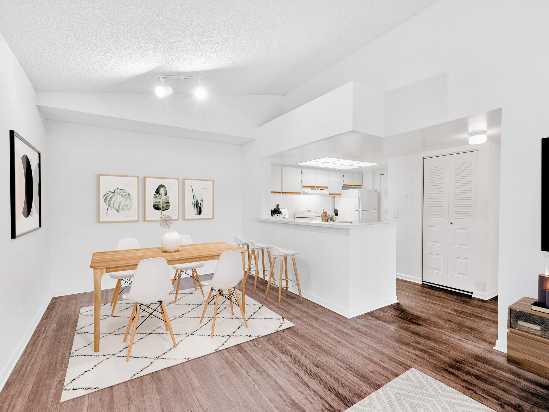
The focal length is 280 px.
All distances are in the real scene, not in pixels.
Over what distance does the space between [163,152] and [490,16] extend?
4.68m

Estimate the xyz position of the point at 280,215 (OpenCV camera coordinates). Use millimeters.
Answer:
(130, 195, 5804)

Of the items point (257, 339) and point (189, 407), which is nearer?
point (189, 407)

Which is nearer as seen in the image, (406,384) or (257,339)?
(406,384)

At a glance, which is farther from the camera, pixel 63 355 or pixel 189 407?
pixel 63 355

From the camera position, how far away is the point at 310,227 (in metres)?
4.00

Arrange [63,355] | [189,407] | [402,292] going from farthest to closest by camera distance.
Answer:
[402,292]
[63,355]
[189,407]

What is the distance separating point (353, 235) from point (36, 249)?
12.3ft

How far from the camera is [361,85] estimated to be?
3.21m

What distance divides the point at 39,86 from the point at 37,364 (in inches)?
119

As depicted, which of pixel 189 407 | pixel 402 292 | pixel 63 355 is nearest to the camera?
pixel 189 407

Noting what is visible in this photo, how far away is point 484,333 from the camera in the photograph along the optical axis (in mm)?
2877

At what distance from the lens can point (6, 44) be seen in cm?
238

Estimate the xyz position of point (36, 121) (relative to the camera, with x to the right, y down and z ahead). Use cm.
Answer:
(-291, -104, 341)

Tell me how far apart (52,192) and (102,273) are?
2369 mm

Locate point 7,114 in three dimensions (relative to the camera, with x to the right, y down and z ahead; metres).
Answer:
(-2.27, -0.77, 2.37)

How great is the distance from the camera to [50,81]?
3.20 m

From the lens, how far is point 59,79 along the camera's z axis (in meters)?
3.19

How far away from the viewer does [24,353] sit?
2.54m

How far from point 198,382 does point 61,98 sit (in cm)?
376

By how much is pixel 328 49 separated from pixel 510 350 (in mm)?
3725

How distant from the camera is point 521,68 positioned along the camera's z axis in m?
2.34

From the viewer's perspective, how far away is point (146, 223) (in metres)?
4.77
